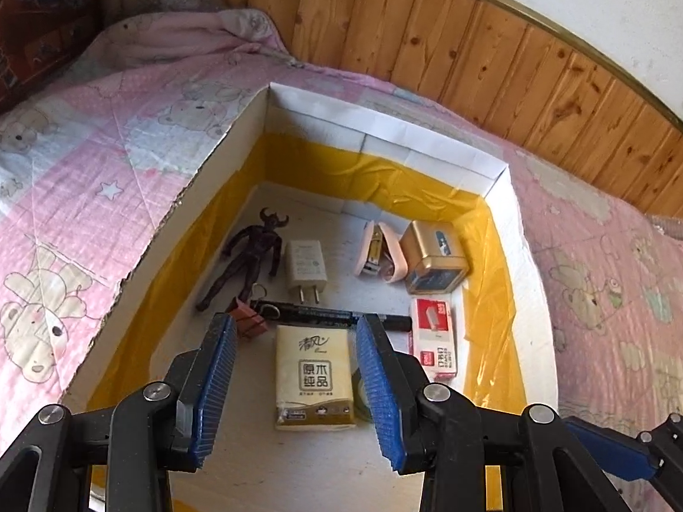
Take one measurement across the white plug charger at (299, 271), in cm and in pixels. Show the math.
Physical size ≈ 3.2 cm
Opposite edges: (286, 273), (325, 270)
Size in pixels = sqrt((325 - 286)^2 + (273 - 270)^2) = 39 px
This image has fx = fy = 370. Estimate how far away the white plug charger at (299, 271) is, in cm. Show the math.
Distance = focal length * physical size / size in pixels = 370 * 3.2 / 39 = 30.4 cm
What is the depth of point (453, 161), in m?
0.285
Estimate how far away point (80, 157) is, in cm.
36.9
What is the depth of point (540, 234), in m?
0.405
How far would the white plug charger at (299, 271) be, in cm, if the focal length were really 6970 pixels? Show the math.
Distance = focal length * physical size / size in pixels = 6970 * 3.2 / 39 = 571.9 cm
